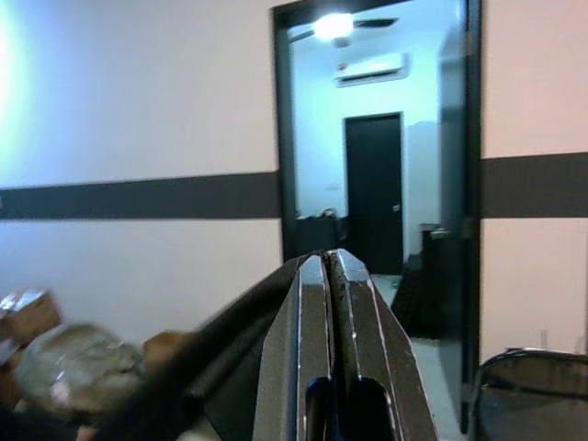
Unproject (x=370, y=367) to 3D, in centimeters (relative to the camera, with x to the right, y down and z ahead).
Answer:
(1.2, 2.5, 6.4)

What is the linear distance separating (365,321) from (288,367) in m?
0.017

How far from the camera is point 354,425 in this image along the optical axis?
0.063 meters

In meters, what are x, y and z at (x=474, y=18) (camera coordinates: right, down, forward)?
(0.503, -0.578, 1.072)

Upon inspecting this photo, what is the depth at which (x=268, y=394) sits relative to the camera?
0.065 metres

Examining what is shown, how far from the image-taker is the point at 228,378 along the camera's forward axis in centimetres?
10.5

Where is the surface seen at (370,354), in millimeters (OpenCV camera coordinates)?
(13, 24, 66)

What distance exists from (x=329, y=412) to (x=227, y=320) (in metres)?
0.054

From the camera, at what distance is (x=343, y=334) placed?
7.1 cm

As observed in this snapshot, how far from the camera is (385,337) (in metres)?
0.070

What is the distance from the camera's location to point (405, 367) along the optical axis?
65mm

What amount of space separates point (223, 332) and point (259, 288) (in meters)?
0.016

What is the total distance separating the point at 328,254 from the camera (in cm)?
10.1

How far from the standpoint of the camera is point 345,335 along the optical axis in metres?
0.071

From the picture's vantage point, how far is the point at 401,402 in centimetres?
5.9

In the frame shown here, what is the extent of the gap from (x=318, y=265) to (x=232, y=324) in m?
0.035
